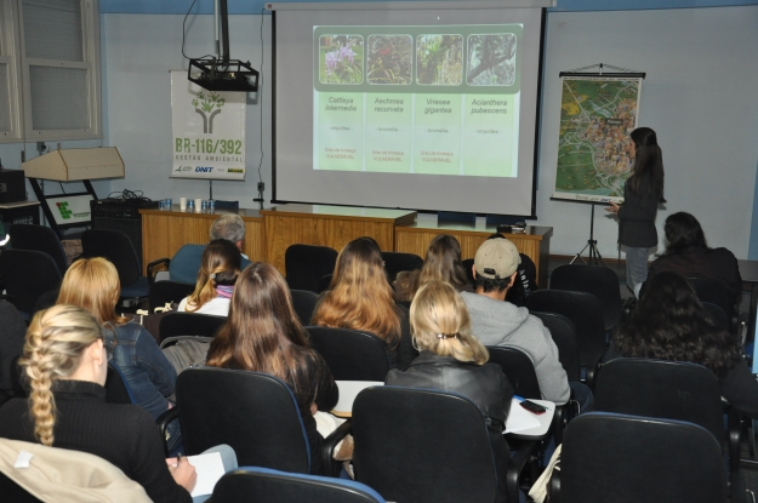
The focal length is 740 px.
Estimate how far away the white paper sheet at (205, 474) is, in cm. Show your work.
Endpoints: (205, 453), (205, 495)
Real size: about 12.2 cm
Apparent size = 495 - 453 = 42 px
Distance from the camera = focal length * real size / apparent size = 740 * 12.2 / 42 = 215.0 cm
